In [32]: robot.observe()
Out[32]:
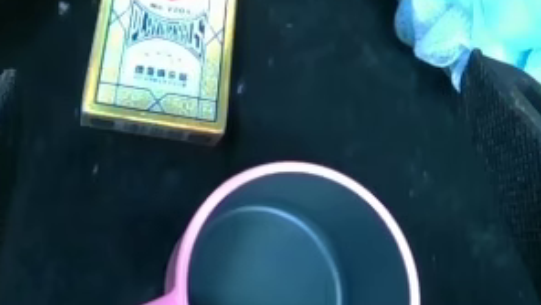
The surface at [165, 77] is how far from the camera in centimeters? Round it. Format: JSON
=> {"estimate_cm": 25}
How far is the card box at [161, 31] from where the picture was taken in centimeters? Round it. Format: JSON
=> {"estimate_cm": 25}
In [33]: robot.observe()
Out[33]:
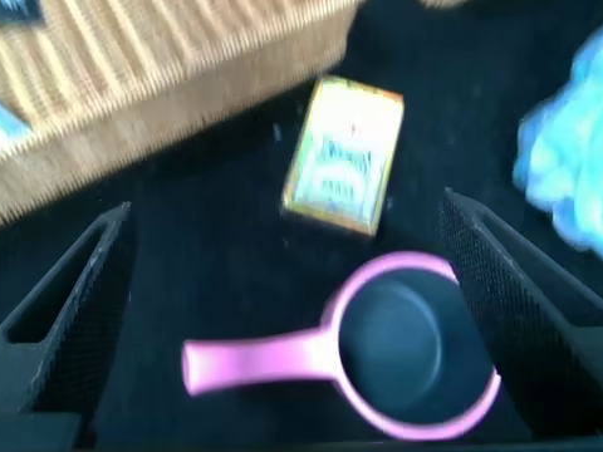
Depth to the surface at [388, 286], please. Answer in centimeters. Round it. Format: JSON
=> {"estimate_cm": 27}
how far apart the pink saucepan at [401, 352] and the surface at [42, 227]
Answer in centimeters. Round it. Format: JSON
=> {"estimate_cm": 24}
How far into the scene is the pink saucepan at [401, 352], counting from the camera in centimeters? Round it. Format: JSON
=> {"estimate_cm": 26}
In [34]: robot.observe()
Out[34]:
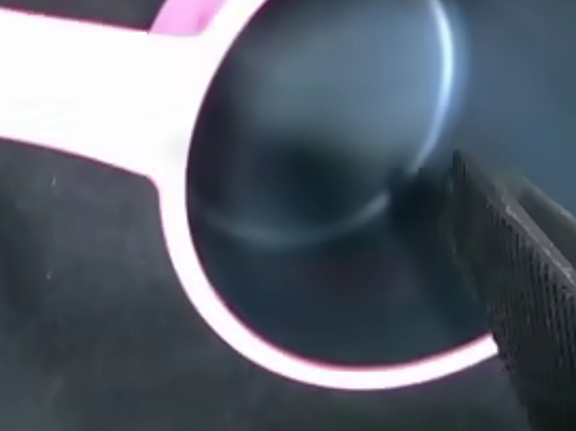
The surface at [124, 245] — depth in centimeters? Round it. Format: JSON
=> {"estimate_cm": 16}
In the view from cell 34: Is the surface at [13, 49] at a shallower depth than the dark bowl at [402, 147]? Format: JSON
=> {"estimate": true}
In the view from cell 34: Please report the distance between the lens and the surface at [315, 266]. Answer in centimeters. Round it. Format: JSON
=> {"estimate_cm": 17}
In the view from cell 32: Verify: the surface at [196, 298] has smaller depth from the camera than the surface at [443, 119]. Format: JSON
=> {"estimate": true}
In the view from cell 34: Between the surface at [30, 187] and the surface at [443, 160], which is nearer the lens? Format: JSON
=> {"estimate": "surface at [30, 187]"}
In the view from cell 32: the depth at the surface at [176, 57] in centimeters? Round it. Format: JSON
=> {"estimate_cm": 25}
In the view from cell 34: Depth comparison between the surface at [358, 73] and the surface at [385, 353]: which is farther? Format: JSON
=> {"estimate": "surface at [358, 73]"}
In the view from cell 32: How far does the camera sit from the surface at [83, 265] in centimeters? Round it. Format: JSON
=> {"estimate_cm": 23}
